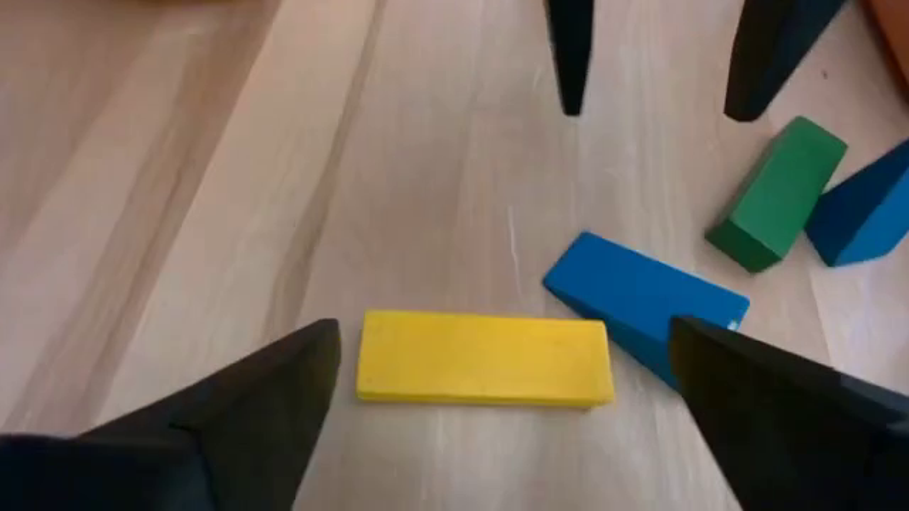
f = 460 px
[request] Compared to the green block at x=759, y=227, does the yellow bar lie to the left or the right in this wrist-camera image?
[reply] left
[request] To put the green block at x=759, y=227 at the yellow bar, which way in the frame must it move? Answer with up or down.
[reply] down
